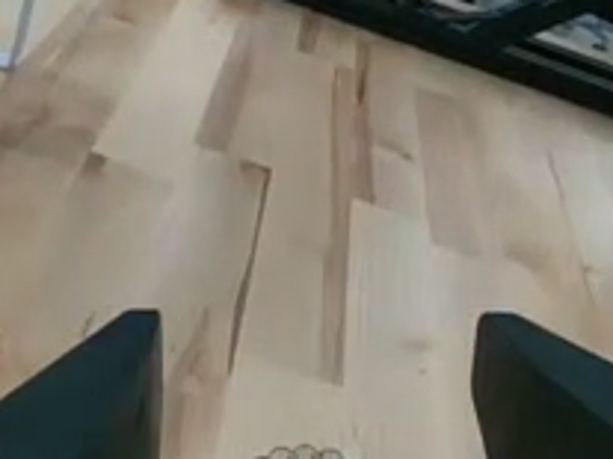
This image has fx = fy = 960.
(1) Range to the point at column 596, row 128, in centimeters?
Solution: 71.9 centimetres
(2) What's nearer the camera in this picture, the point at column 496, row 353 or the point at column 259, row 13?
Solution: the point at column 496, row 353
(3) How far do you reckon the point at column 421, row 217 is from the point at column 496, row 353, in centimeters?
Solution: 40.9 centimetres
(4) Compared with the point at column 318, row 413, is the point at column 421, row 217 closer to the camera? (Y/N)
Solution: N
(5) If you stretched a string from the point at column 259, row 13 straight to the point at column 608, row 22, how long would it be, in centimeters?
Solution: 36.9 centimetres
(6) Work out which of the point at column 608, row 22 and the point at column 401, row 57 is closer to the camera.
Solution: the point at column 401, row 57
(7) How far apart, point to point, are the point at column 596, row 128 and the point at column 318, row 413, in centimeters?
Solution: 44.0 centimetres
